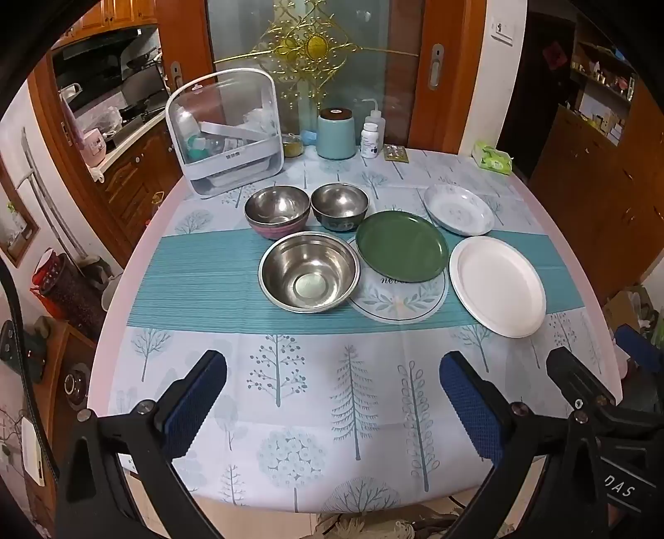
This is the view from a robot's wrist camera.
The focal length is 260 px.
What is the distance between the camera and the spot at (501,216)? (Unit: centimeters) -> 53.4
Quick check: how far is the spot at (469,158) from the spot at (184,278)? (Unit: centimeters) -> 91.1
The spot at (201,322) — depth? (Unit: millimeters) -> 372
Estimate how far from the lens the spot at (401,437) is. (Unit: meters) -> 0.276
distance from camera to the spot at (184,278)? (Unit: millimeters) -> 424
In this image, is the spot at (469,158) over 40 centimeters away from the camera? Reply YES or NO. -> YES
